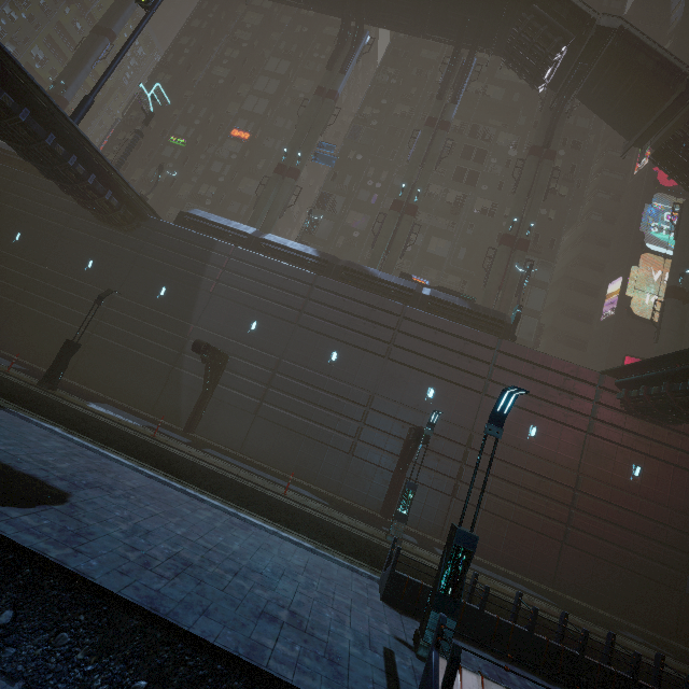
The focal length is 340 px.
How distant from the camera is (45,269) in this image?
76.1 feet

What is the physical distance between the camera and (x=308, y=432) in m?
19.9

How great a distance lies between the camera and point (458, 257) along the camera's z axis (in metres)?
34.6

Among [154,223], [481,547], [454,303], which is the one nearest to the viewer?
[481,547]

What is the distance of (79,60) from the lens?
3403cm

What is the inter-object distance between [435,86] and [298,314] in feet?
118

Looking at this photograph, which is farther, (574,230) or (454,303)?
(574,230)

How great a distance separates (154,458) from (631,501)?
23.3m

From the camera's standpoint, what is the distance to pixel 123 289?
899 inches

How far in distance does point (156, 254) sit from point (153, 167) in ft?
68.1

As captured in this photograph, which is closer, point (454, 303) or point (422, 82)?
point (454, 303)

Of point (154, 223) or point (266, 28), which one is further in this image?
point (266, 28)

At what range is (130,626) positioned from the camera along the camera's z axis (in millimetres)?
5027

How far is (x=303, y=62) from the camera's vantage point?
41.9m

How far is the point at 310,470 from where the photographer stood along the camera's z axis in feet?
64.1

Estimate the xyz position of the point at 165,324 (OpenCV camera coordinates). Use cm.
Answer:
(-1138, -126, 2188)

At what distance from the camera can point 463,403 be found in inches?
794

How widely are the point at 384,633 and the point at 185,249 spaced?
76.5ft

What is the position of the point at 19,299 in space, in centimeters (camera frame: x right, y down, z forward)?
(-2139, -294, 2270)

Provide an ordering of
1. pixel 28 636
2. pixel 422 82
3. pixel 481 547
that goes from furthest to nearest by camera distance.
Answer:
pixel 422 82 → pixel 481 547 → pixel 28 636

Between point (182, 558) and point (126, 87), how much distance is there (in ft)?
304

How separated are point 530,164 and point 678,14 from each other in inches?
1431

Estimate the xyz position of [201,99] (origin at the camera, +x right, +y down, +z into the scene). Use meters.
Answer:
(-16.19, -27.79, 39.09)
